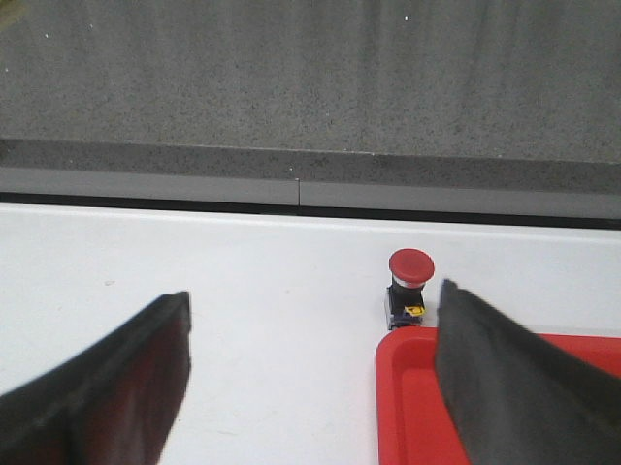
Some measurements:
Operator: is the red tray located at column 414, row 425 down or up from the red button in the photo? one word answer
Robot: down
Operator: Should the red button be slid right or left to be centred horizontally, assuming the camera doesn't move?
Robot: left
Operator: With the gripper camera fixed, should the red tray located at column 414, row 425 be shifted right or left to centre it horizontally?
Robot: left
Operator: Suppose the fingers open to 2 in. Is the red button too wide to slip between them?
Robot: no
